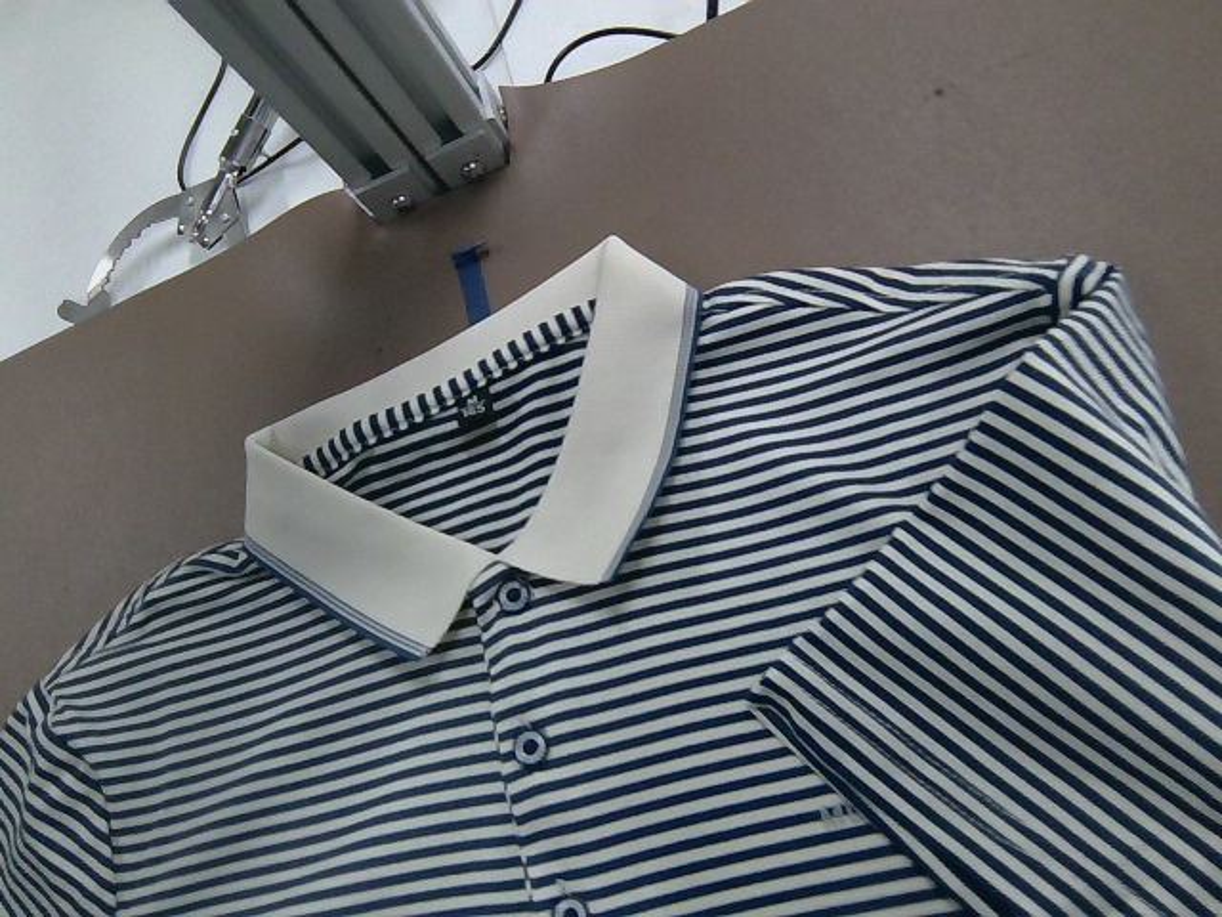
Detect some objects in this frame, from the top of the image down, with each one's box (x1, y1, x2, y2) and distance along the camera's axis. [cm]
1. aluminum profile post: [170, 0, 510, 220]; 31.6 cm
2. metal clamp: [57, 94, 277, 323]; 54.6 cm
3. striped polo shirt: [0, 239, 1222, 917]; 28.9 cm
4. blue tape strip: [451, 243, 491, 325]; 35.8 cm

